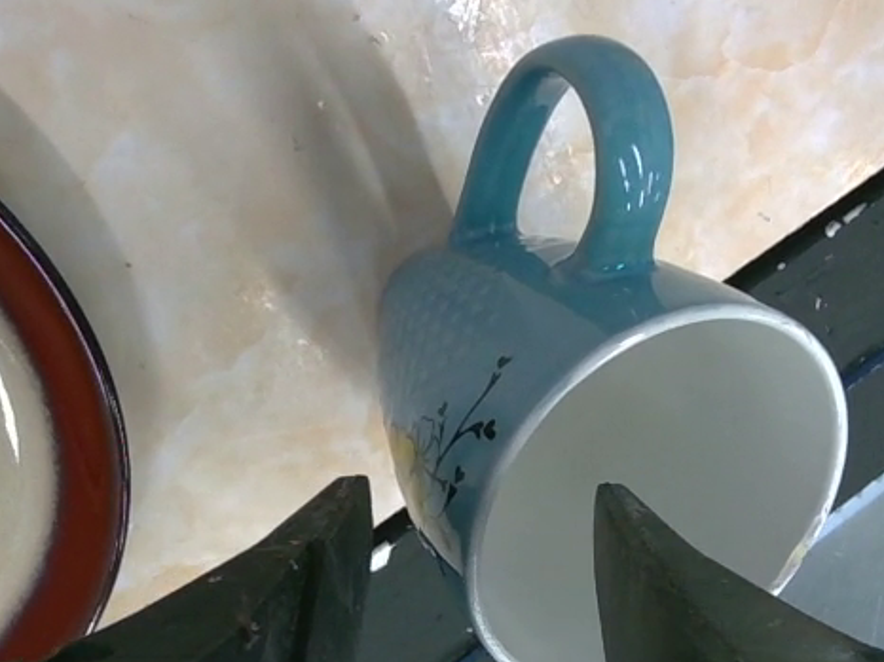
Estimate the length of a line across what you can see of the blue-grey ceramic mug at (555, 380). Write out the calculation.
True span ≈ 7.0 cm
Opposite edges: (398, 479), (715, 281)
Span in pixels = √((715 − 398)² + (479 − 281)²) = 374 px
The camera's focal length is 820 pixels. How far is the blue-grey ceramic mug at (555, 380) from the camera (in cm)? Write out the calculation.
Distance = focal length × true span ÷ span in pixels = 820 × 7.0 ÷ 374 = 15.3 cm
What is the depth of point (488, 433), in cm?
13.3
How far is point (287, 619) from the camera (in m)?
0.088
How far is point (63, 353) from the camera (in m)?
0.178
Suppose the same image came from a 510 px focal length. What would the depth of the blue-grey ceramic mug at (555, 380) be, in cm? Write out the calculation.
Distance = focal length × true span ÷ span in pixels = 510 × 7.0 ÷ 374 = 9.5 cm
